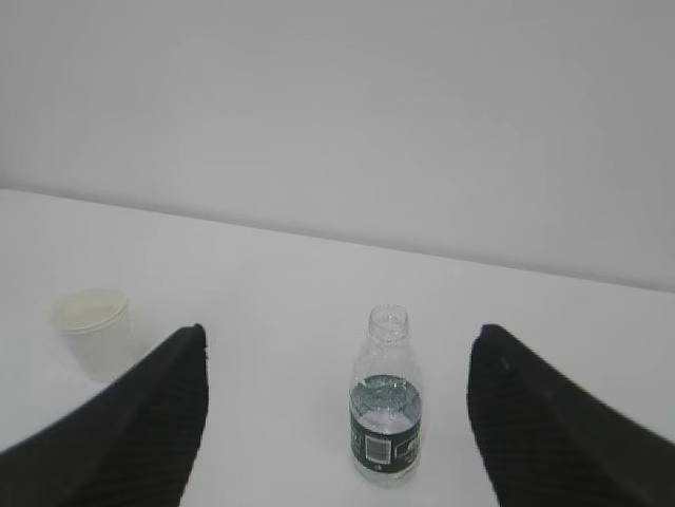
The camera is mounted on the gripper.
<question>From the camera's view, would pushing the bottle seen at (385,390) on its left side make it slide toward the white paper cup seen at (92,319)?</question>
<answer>No</answer>
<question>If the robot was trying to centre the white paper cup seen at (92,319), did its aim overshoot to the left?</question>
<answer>No</answer>
